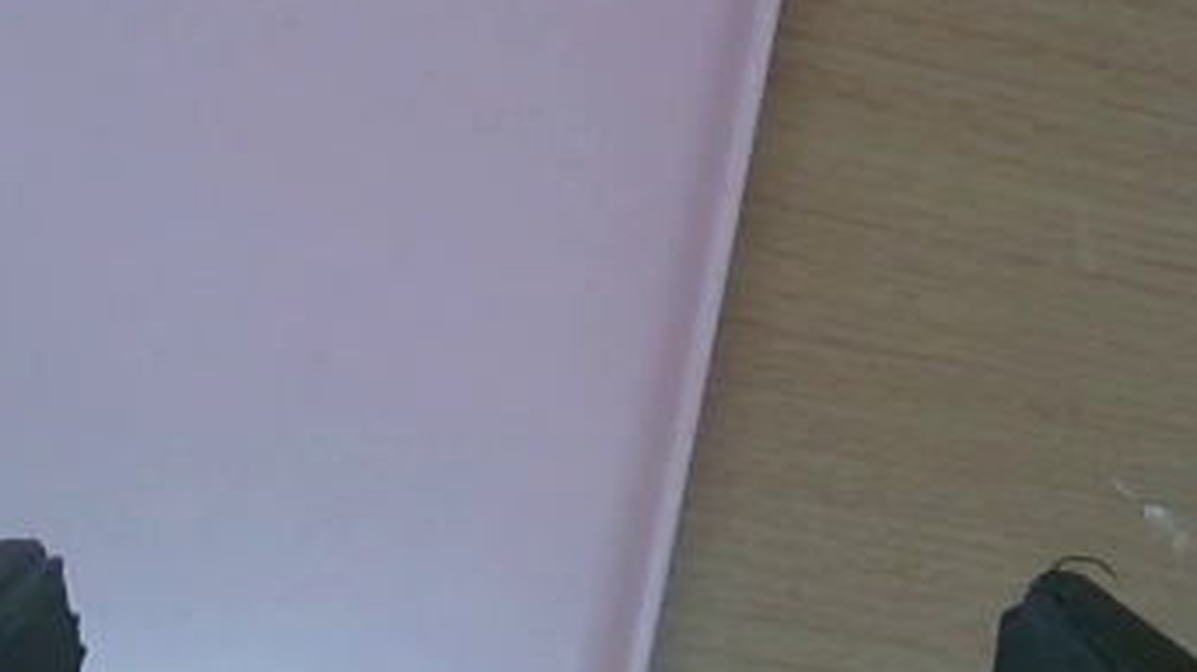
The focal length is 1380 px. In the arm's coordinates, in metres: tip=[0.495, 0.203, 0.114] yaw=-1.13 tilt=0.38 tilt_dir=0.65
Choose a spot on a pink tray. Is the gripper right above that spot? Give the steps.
Pink tray: pixel (127, 82)
Going straight down, the gripper lands at: (607, 340)
Gap right in the picture ≈ -0.067 m
Gap up in the picture ≈ 0.035 m
Picture right, in the arm's axes = (cos(yaw), sin(yaw)) = (cos(-1.13), sin(-1.13)) = (0.427, -0.904)
Picture up, in the arm's axes = (-sin(yaw), cos(yaw)) = (0.904, 0.427)
Move = gap right · picture right + gap up · picture up = -0.067 · (0.427, -0.904) + 0.035 · (0.904, 0.427) = (0.003, 0.076) m
Goal = tip + move = (0.495, 0.203) + (0.003, 0.076) = (0.498, 0.279) m
Length of the move = √(0.003² + 0.076²) = 0.076 m
Lined up (within 0.02 m)? 0.076 ≥ 0.02, so no
